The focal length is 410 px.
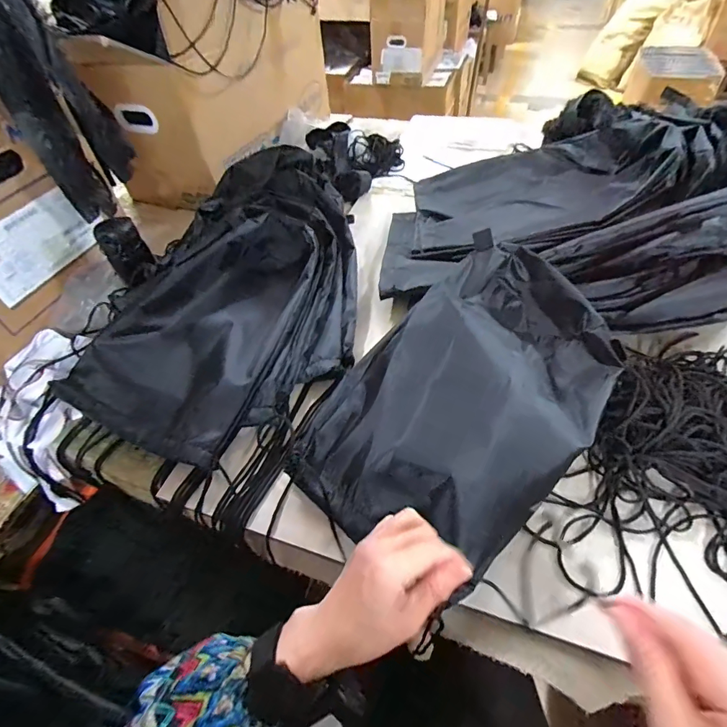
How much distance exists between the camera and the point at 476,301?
553mm

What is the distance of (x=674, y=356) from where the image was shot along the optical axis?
54.0 centimetres

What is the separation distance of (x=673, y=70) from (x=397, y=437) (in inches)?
107.52

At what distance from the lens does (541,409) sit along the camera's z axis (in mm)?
431

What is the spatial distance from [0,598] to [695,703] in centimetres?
109.2

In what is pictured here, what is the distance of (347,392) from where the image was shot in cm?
49.5

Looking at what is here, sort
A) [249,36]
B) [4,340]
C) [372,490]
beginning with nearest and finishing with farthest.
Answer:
[372,490] < [249,36] < [4,340]

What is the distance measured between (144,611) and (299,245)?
2.449 feet

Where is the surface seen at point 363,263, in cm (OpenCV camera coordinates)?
(0.1, -18.4, 75.9)

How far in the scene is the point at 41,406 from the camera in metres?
0.563

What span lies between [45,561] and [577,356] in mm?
1085

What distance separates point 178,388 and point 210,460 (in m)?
0.125

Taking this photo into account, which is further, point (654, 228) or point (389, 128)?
point (389, 128)

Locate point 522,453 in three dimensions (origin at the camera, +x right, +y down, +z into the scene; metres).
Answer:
(0.161, 0.091, 0.415)

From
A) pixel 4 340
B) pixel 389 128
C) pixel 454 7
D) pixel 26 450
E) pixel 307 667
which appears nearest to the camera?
pixel 307 667

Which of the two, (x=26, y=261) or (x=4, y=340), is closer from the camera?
(x=26, y=261)

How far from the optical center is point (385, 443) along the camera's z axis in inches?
16.67

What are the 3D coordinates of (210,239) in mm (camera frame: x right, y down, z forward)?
(-266, -215, 713)

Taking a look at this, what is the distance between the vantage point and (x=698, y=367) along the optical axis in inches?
20.33

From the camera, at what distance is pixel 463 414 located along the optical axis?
43.4 centimetres

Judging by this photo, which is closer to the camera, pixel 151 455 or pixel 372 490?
pixel 372 490

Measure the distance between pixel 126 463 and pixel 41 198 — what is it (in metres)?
0.408

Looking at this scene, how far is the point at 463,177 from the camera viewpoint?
792 millimetres
